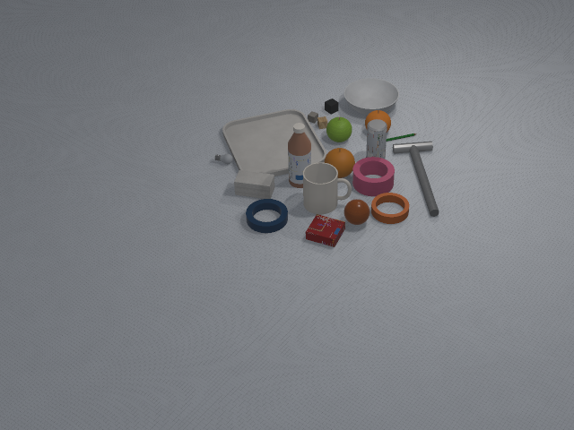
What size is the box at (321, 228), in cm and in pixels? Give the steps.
Actual span ≈ 8.4 cm
Opposite edges: (310, 226), (341, 234)
Apparent span = √((341 - 310)² + (234 - 226)²) = 32 px
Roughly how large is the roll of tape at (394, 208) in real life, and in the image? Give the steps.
Actual span ≈ 9.5 cm
Opposite edges: (371, 208), (408, 208)
Apparent span = 408 - 371 = 37 px
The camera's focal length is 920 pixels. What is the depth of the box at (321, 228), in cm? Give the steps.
Depth = focal length × actual span / apparent span = 920 × 8.4 / 32 = 241.5 cm
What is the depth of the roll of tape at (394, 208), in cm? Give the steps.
Depth = focal length × actual span / apparent span = 920 × 9.5 / 37 = 236.2 cm
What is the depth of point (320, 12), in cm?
322.4
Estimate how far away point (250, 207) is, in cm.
241.2
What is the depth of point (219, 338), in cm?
210.7
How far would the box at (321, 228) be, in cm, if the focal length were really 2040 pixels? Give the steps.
Depth = focal length × actual span / apparent span = 2040 × 8.4 / 32 = 535.5 cm
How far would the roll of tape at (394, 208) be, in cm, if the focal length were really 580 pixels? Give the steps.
Depth = focal length × actual span / apparent span = 580 × 9.5 / 37 = 148.9 cm
